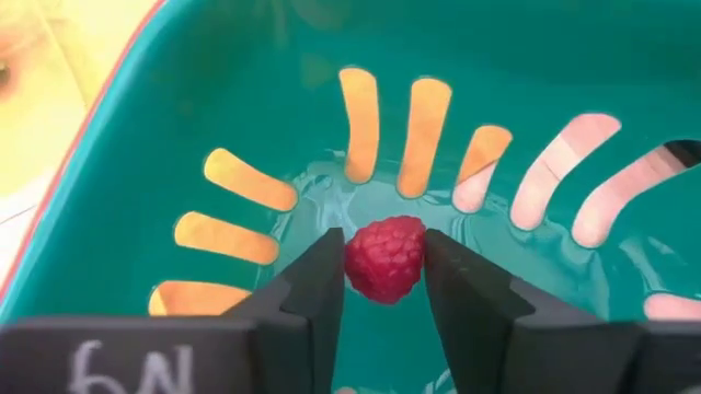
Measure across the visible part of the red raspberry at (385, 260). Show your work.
True span ≈ 2.5 cm
Edge pixels: (385, 219), (385, 304)
Span in pixels = 304 − 219 = 85 px
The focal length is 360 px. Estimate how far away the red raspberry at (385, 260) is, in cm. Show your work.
Depth = focal length × true span ÷ span in pixels = 360 × 2.5 ÷ 85 = 10.6 cm
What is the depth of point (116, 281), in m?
0.11
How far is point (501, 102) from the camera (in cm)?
12.1
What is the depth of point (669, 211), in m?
0.13
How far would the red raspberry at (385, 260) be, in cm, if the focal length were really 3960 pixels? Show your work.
Depth = focal length × true span ÷ span in pixels = 3960 × 2.5 ÷ 85 = 116.5 cm
